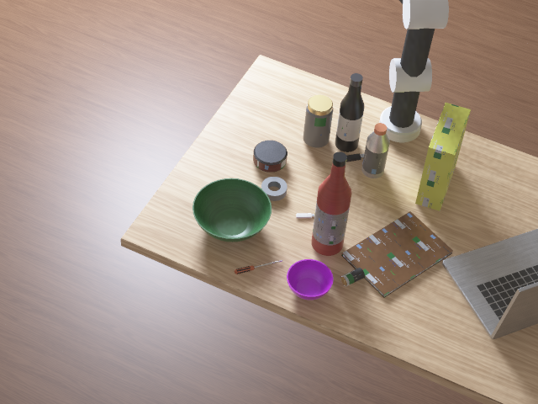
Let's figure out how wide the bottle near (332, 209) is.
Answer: 0.07 metres
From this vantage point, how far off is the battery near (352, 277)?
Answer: 2.50 metres
